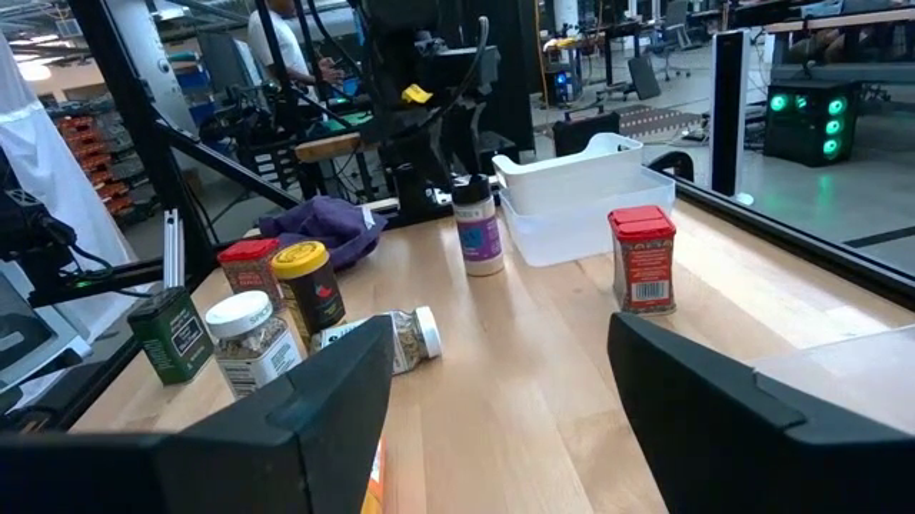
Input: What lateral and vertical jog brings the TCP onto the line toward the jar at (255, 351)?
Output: 6.3 inches to the left, then 5.2 inches down
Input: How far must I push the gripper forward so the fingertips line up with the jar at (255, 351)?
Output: 7.7 inches
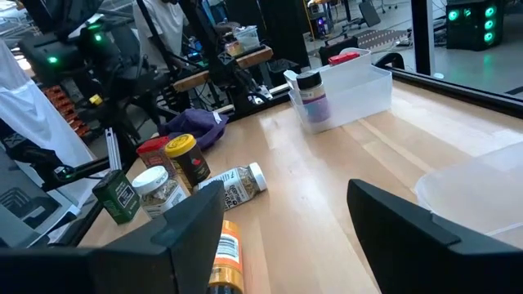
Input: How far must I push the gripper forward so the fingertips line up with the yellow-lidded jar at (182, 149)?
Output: 11.1 inches
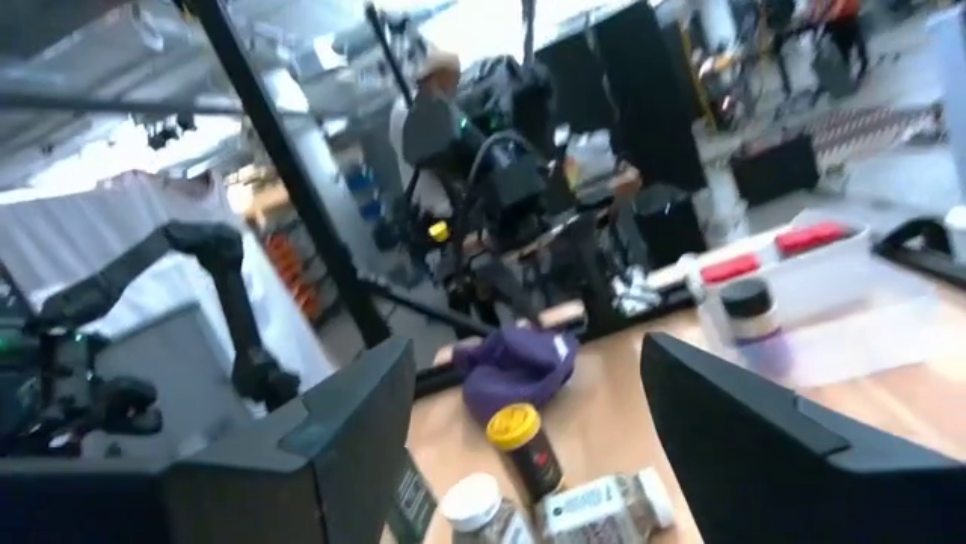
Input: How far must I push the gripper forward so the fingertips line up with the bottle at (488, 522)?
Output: 7.1 inches
